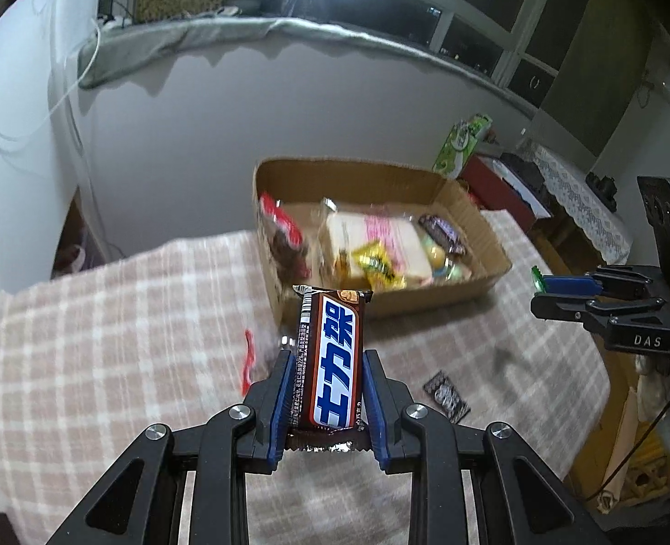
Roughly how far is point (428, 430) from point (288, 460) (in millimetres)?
147

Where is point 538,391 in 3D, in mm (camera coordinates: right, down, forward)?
(241, 136, 247)

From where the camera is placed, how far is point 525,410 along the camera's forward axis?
23.0cm

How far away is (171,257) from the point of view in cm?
24.4

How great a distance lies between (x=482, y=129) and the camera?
75.9 centimetres

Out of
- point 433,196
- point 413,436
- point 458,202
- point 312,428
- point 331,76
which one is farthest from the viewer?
point 331,76

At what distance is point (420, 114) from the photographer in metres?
0.73

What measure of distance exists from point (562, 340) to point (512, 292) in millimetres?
116

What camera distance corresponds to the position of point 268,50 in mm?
440

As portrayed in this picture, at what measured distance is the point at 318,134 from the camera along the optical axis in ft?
2.19

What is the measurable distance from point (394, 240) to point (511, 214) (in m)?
0.68

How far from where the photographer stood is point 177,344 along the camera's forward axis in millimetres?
199

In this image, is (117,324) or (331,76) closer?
(117,324)

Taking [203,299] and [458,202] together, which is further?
[458,202]

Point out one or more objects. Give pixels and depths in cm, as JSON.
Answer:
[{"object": "brown chocolate bar", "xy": [332, 356], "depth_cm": 10.7}]

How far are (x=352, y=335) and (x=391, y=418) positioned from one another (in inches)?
1.71

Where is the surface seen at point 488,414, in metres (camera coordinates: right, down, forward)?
(0.151, 0.137, 0.221)

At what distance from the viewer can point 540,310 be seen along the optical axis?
16.2 cm
